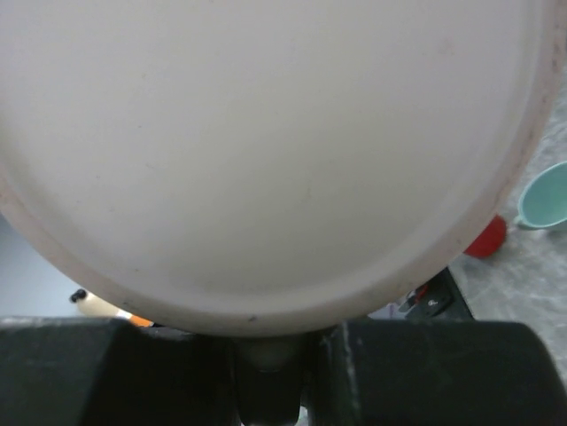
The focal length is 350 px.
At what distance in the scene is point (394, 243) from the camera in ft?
0.236

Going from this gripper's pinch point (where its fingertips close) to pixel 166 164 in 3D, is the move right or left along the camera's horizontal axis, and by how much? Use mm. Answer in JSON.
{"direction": "left", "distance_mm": 20}

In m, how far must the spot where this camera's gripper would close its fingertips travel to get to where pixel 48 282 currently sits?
2.885

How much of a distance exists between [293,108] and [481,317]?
1.868ft

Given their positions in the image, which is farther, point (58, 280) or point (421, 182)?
point (58, 280)

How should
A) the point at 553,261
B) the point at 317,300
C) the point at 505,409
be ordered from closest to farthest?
the point at 505,409 → the point at 317,300 → the point at 553,261

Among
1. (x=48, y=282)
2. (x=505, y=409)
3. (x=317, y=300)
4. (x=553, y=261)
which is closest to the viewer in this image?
(x=505, y=409)

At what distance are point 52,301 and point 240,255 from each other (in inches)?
111.79

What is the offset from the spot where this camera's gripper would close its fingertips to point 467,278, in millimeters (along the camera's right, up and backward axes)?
(304, -94, -435)

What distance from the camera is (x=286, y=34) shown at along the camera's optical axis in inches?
2.77

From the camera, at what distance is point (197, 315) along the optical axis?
0.067m

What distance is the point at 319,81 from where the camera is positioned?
0.071 meters

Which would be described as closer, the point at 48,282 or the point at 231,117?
the point at 231,117

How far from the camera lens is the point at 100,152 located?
2.89 inches

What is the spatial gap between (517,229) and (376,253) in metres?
0.566

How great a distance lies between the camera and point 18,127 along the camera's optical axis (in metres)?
0.074

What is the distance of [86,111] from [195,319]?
0.050 meters

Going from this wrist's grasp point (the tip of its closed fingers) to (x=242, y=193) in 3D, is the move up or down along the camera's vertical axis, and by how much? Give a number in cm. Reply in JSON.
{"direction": "up", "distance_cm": 2.2}

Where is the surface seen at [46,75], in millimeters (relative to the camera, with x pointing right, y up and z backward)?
(-53, 29, -75)

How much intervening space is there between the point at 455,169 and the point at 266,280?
4.5cm

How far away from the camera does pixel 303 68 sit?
0.071 m

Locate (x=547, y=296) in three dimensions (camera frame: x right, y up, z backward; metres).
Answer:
(0.334, -0.110, -0.446)

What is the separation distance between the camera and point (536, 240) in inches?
19.42

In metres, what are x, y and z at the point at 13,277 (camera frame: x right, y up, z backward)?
(-1.909, -0.453, -2.375)

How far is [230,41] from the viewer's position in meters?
0.071

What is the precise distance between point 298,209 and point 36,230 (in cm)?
5.5

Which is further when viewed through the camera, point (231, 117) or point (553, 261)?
point (553, 261)
